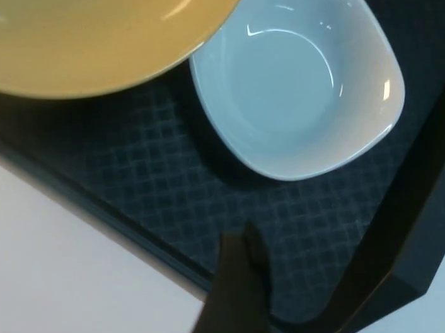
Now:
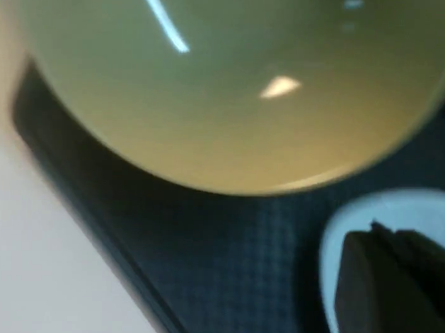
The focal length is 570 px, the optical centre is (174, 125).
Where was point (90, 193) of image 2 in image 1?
out of view
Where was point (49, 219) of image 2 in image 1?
out of view
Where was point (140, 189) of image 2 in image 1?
out of view
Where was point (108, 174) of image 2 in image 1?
out of view
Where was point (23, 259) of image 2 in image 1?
out of view
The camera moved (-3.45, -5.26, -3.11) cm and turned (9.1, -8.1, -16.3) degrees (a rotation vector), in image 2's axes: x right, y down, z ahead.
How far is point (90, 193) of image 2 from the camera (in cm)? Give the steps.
In image 1: out of view, so can't triangulate
Depth ≈ 40.4 cm
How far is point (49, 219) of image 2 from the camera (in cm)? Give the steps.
In image 1: out of view, so can't triangulate
Depth ≈ 39.9 cm
